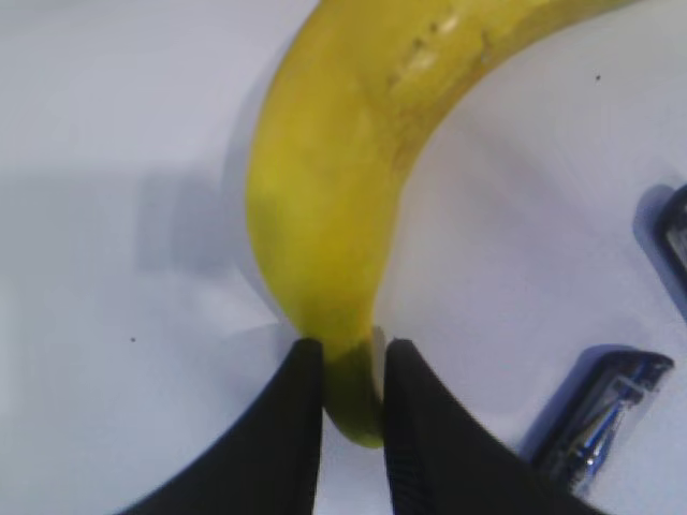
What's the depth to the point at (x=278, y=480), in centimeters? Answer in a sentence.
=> Measured from the camera, the point at (x=278, y=480) is 6.8 cm away.
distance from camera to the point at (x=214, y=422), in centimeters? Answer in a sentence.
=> In this image, the depth of the point at (x=214, y=422) is roughly 13.6 cm.
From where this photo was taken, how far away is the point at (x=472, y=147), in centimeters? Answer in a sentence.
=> Seen from the camera, the point at (x=472, y=147) lies at a depth of 13.2 cm.
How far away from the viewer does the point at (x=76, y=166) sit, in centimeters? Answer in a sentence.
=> The point at (x=76, y=166) is at a depth of 14.6 cm.
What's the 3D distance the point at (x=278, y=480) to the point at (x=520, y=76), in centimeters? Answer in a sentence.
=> Taking depth into account, the point at (x=278, y=480) and the point at (x=520, y=76) are 10.8 cm apart.
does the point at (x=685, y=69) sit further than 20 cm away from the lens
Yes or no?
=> No.
